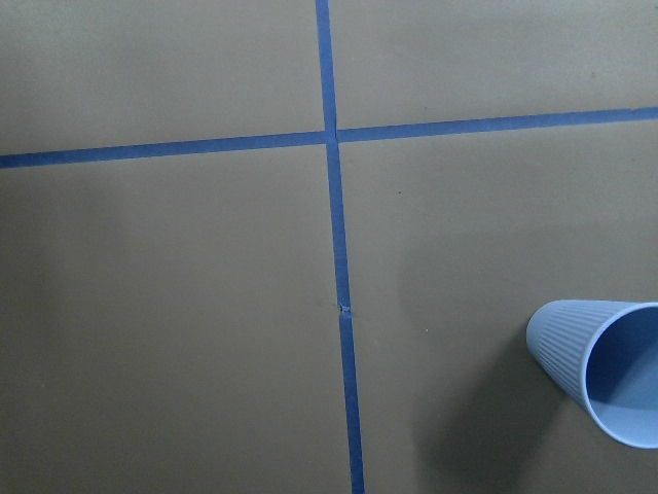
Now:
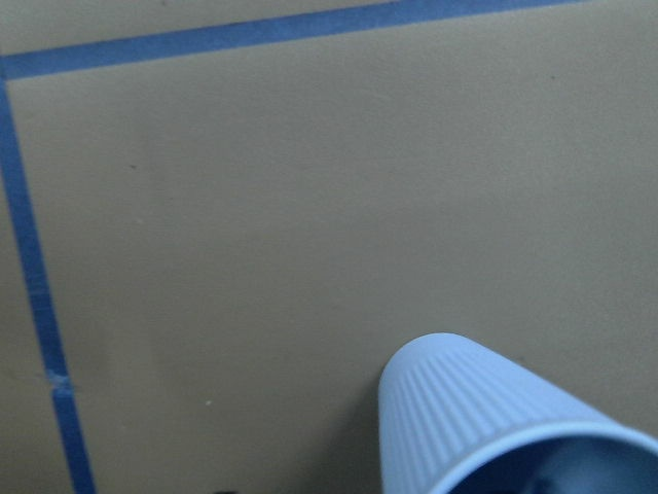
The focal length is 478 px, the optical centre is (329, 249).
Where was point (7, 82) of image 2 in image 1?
[340, 143]
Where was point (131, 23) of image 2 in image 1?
[408, 117]
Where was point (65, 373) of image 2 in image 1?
[348, 305]
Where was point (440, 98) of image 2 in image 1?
[570, 166]
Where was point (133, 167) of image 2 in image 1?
[400, 192]
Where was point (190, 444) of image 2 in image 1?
[413, 354]
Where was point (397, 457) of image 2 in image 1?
[564, 339]
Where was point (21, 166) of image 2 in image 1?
[341, 188]
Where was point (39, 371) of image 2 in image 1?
[334, 302]
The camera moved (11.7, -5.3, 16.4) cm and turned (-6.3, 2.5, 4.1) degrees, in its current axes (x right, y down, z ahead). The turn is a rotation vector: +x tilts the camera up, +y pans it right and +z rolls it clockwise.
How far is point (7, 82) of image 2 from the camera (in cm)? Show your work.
In image 1: (340, 143)
Lens distortion: small
With the camera's turn undone = (340, 143) rotated by (6.3, -2.5, -4.1) degrees = (309, 86)
Disparity in x = 309 - 7 = 302 px
Pixels from centre = 309 - 329 = -20 px
Depth = (focal length × move right - pixels from centre × move ahead) / disparity = (478 × 11.7 - (-20) × 16.4) / 302 = (5592.6 - (-328)) / 302 = 5920.6 / 302 = 19.6 cm
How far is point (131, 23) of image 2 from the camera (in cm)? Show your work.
In image 1: (408, 117)
Lens distortion: small
With the camera's turn undone = (408, 117) rotated by (6.3, -2.5, -4.1) degrees = (377, 55)
Disparity in x = 377 - 131 = 246 px
Pixels from centre = 377 - 329 = 48 px
Depth = (focal length × move right - pixels from centre × move ahead) / disparity = (478 × 11.7 - 48 × 16.4) / 246 = (5592.6 - 787.2) / 246 = 4805.4 / 246 = 19.5 cm
